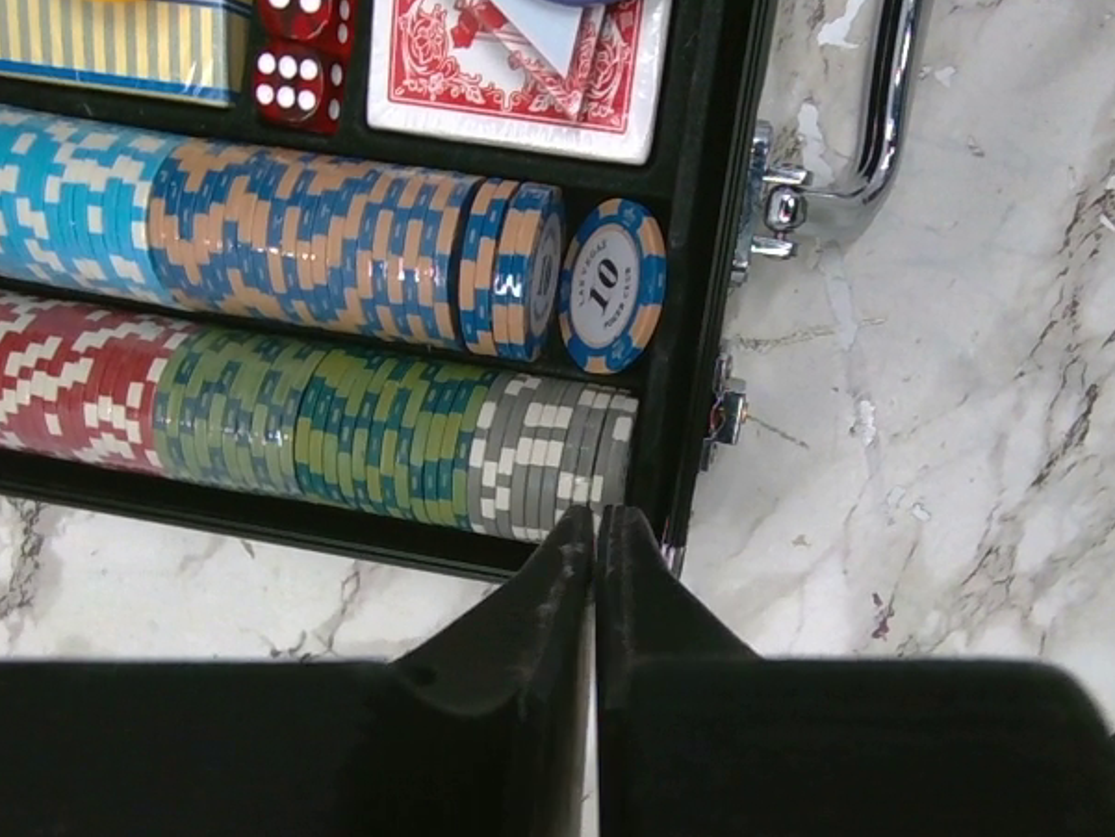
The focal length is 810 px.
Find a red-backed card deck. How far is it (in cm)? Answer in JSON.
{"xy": [462, 71], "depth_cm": 17.6}
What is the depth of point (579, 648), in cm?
9.1
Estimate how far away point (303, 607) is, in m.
0.25
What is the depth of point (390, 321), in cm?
17.4
